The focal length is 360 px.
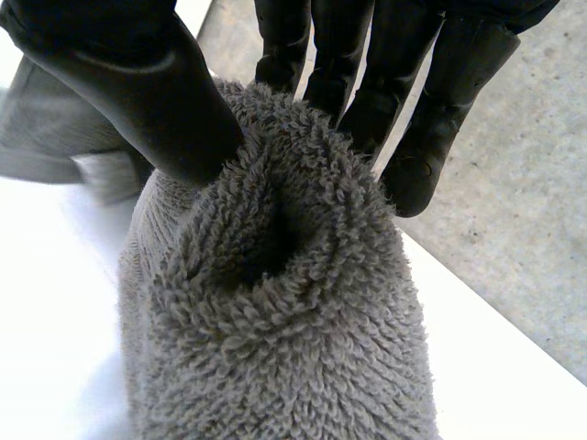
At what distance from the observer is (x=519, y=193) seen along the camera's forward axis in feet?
1.88

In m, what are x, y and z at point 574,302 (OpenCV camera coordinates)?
(0.436, 0.131, 0.549)

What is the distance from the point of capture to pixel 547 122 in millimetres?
544

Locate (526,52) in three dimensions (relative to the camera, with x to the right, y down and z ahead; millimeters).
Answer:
(362, -253, 549)

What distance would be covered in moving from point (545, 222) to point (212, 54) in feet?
2.61

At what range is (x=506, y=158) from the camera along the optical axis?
0.58 metres

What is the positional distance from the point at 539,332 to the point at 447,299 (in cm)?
18.3

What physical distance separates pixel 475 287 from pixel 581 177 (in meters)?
0.23

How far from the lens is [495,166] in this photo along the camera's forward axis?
23.12 inches

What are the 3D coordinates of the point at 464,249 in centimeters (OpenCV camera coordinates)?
(30.4, 5.7, 62.7)

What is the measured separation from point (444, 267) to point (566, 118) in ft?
0.94

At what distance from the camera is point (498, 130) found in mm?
580

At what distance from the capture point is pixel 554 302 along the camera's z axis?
56.3 cm

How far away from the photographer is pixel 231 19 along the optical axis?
0.85 m

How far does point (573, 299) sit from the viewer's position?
549 millimetres

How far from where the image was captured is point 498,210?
0.59 m

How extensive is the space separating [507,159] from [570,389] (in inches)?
13.71

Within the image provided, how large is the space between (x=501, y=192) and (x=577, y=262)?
0.488 ft
